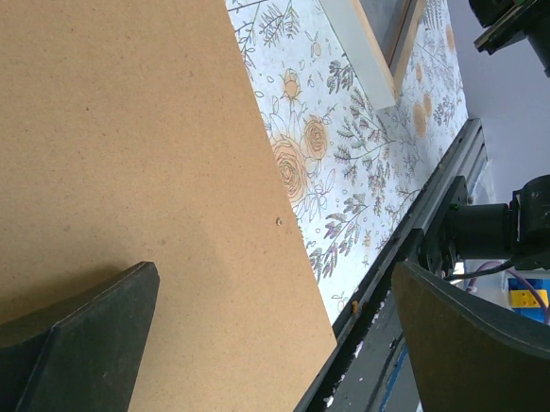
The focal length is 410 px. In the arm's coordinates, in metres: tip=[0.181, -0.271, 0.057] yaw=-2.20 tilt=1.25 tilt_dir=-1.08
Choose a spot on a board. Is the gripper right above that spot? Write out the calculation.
Board: at (69, 126)
Spot straight below the gripper: (190, 267)
Gap right in the picture ≈ -0.057 m
Gap up in the picture ≈ 0.048 m
Picture right, in the arm's axes = (cos(yaw), sin(yaw)) = (cos(-2.20), sin(-2.20)) = (-0.589, -0.808)
Picture up, in the arm's axes = (-sin(yaw), cos(yaw)) = (0.808, -0.589)
Move = gap right × picture right + gap up × picture up = -0.057 × (-0.589, -0.808) + 0.048 × (0.808, -0.589) = (0.072, 0.018) m
New position = tip + move = (0.181, -0.271) + (0.072, 0.018) = (0.253, -0.253) m
Distance to move = √(0.072² + 0.018²) = 0.074 m
Lined up (within 0.02 m)? 0.074 ≥ 0.02, so no
